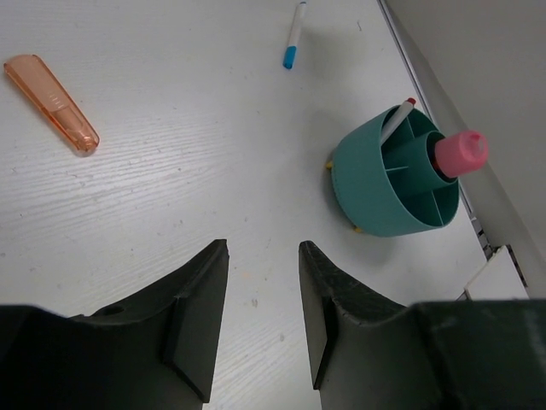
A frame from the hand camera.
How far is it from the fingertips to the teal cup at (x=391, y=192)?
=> Around 231 mm to the teal cup at (x=391, y=192).
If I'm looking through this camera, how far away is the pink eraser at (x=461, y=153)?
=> Around 326 mm.
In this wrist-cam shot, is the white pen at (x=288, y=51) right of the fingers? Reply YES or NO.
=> YES
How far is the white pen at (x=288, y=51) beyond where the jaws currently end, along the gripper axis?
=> Estimated 355 mm.
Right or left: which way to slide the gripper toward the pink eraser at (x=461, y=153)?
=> The answer is right.
